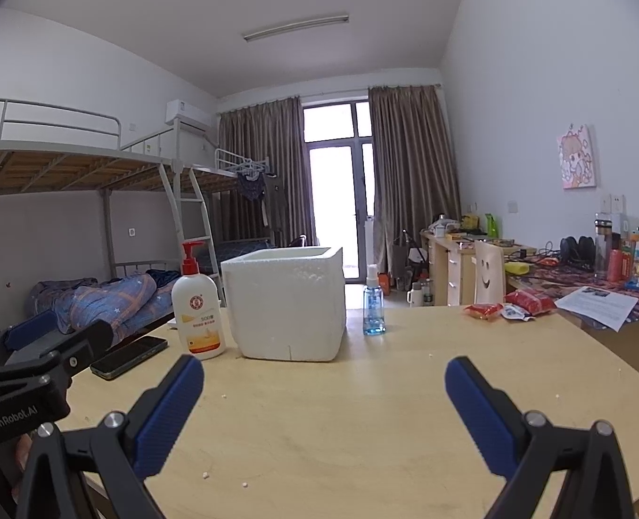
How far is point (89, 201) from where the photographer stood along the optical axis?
6.513 feet

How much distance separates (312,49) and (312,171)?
1.758 metres

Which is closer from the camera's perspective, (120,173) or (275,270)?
(275,270)

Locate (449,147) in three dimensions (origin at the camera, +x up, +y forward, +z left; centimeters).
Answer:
(150.6, 336.2, -171.4)

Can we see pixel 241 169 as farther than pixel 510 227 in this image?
Yes

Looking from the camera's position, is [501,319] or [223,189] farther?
[223,189]

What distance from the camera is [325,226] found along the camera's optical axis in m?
4.052

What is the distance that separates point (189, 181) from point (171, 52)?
1.807 metres

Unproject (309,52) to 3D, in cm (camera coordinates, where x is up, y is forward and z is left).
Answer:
(266.2, 302.4, 14.0)

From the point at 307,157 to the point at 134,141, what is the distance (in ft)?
8.020

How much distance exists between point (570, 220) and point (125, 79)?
4026 millimetres

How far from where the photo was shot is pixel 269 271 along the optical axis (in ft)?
1.362

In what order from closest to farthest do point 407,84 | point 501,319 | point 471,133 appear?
point 501,319
point 471,133
point 407,84

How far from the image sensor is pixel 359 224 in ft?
12.902

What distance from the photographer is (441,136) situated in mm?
3351

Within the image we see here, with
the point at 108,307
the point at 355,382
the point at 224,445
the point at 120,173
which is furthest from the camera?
the point at 120,173

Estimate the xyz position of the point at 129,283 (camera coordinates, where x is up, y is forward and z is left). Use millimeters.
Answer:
(-130, 1453, 1135)

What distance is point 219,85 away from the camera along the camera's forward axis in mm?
3606

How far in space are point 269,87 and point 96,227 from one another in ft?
10.466

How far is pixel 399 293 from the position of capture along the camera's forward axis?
334.6cm

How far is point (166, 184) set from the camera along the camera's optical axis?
176.3cm

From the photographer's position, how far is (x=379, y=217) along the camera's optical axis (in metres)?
3.709

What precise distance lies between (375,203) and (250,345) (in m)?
3.492
